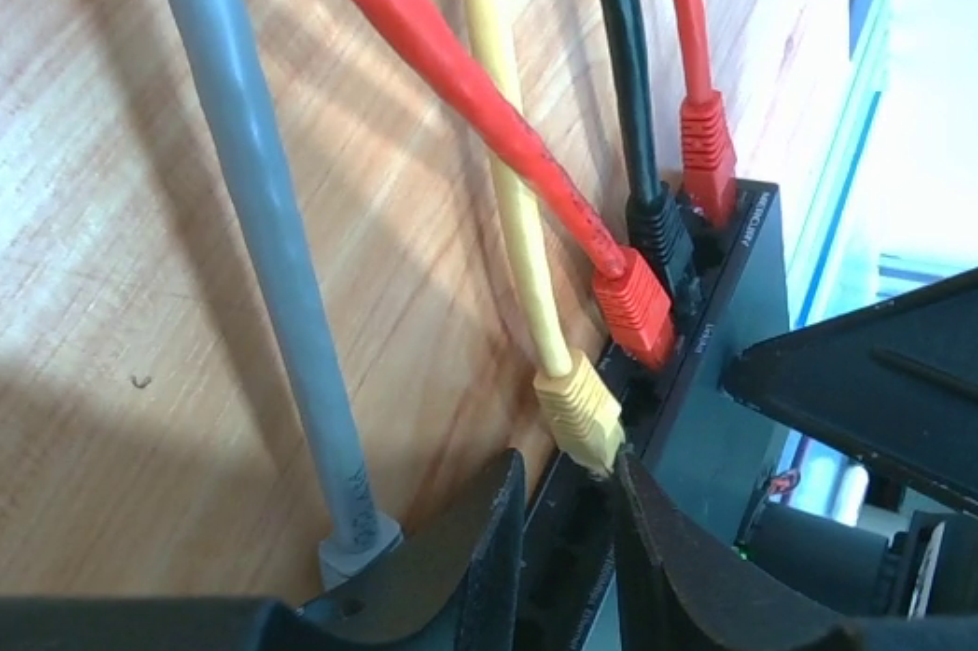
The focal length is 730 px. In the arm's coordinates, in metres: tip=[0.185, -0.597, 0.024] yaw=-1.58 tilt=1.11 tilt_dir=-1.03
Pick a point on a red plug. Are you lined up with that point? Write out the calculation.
Red plug: at (635, 303)
Where the gripper would land if lowered vertically: (565, 465)
Offset right in the image: about 0.018 m
Offset up in the image: about 0.031 m
Image right, in the arm's axes = (cos(yaw), sin(yaw)) = (cos(-1.58), sin(-1.58)) = (-0.009, -1.000)
Image up, in the arm's axes = (-sin(yaw), cos(yaw)) = (1.000, -0.009)
Move = offset right * image right + offset up * image up = 0.018 * (-0.009, -1.000) + 0.031 * (1.000, -0.009) = (0.031, -0.018) m
Target = tip + move = (0.185, -0.597) + (0.031, -0.018) = (0.216, -0.615) m
Distance to move = sqrt(0.031^2 + (-0.018)^2) = 0.036 m
Lined up (within 0.02 m)? 0.036 >= 0.02, so no
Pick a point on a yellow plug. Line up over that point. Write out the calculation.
Yellow plug: at (581, 411)
Where the gripper would land if lowered vertically: (565, 465)
Offset right in the image: about -0.002 m
Offset up in the image: about 0.014 m
Image right, in the arm's axes = (cos(yaw), sin(yaw)) = (cos(-1.58), sin(-1.58)) = (-0.009, -1.000)
Image up, in the arm's axes = (-sin(yaw), cos(yaw)) = (1.000, -0.009)
Move = offset right * image right + offset up * image up = -0.002 * (-0.009, -1.000) + 0.014 * (1.000, -0.009) = (0.014, 0.002) m
Target = tip + move = (0.185, -0.597) + (0.014, 0.002) = (0.199, -0.595) m
Distance to move = sqrt(0.014^2 + 0.002^2) = 0.014 m
Already lined up (within 0.02 m)? 0.014 < 0.02, so yes
